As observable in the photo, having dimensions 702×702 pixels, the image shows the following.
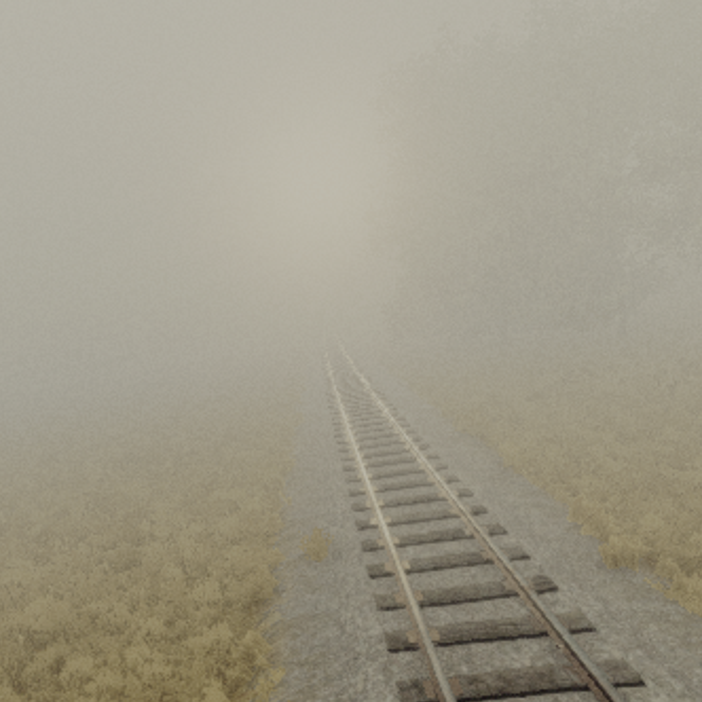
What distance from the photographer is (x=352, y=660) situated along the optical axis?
843cm

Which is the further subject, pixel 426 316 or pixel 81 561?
pixel 426 316

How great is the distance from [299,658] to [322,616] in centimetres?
126

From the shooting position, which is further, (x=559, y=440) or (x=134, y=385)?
(x=134, y=385)

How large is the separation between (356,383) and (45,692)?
28.4 meters

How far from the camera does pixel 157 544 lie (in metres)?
14.5

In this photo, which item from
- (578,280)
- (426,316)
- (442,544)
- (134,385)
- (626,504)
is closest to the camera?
(442,544)

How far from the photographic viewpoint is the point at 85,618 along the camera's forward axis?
10.4m

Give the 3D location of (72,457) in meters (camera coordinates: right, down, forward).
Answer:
(-12.09, 4.58, 27.57)

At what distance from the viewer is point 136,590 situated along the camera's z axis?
1201 centimetres

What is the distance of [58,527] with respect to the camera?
17.1 metres

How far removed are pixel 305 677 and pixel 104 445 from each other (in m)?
25.1

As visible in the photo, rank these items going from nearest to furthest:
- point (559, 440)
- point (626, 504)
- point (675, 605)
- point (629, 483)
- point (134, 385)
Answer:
point (675, 605), point (626, 504), point (629, 483), point (559, 440), point (134, 385)

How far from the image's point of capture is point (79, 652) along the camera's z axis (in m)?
9.90

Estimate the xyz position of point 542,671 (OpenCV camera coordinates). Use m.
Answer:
(2.11, 3.60, 7.61)

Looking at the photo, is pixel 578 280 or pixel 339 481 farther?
pixel 578 280

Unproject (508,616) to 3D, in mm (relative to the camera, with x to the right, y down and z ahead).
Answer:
(2060, 3559, 9092)

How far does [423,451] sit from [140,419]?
2211cm
